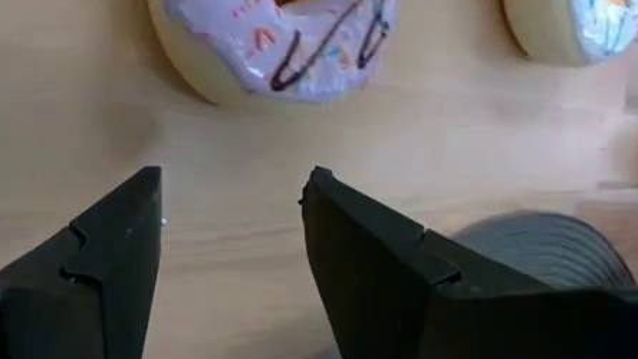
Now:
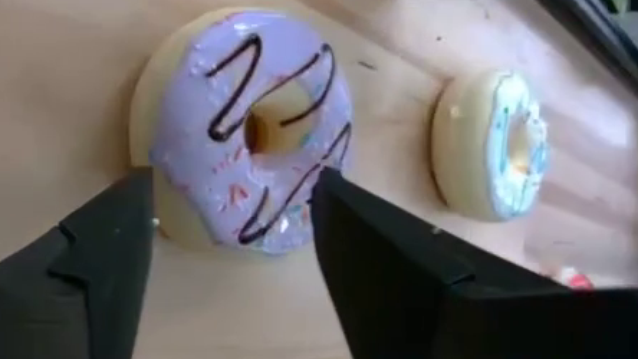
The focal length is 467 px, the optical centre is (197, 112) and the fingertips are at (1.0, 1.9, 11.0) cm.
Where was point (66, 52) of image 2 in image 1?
out of view
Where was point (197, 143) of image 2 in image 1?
out of view
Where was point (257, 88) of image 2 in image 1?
out of view
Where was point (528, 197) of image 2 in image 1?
[627, 32]
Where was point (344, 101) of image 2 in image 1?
out of view
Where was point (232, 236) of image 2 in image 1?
[263, 83]
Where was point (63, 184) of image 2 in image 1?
[86, 49]
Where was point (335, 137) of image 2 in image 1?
out of view
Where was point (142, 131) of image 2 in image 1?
out of view
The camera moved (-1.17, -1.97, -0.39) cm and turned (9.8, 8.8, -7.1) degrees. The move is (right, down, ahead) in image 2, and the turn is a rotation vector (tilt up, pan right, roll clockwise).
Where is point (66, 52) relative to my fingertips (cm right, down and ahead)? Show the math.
Same point in image 1: out of view, so can't triangulate
Depth ≈ 12.5 cm
Right of the camera = (x - centre x) · depth / focal length = (66 - 197) · 12.5 / 467 = -3.5 cm
Down from the camera = (y - centre y) · depth / focal length = (52 - 112) · 12.5 / 467 = -1.6 cm
Offset = (right, down, depth) - fingertips = (-3.5, -1.6, 12.5) - (1.0, 1.9, 11.0) = (-4.5, -3.5, 1.5) cm
Between the fingers? no
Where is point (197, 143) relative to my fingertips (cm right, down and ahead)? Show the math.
Same point in image 1: out of view, so can't triangulate
Depth ≈ 12.3 cm
Right of the camera = (x - centre x) · depth / focal length = (197 - 197) · 12.3 / 467 = 0.0 cm
Down from the camera = (y - centre y) · depth / focal length = (143 - 112) · 12.3 / 467 = 0.8 cm
Offset = (right, down, depth) - fingertips = (0.0, 0.8, 12.3) - (1.0, 1.9, 11.0) = (-1.0, -1.1, 1.3) cm
Between the fingers? no
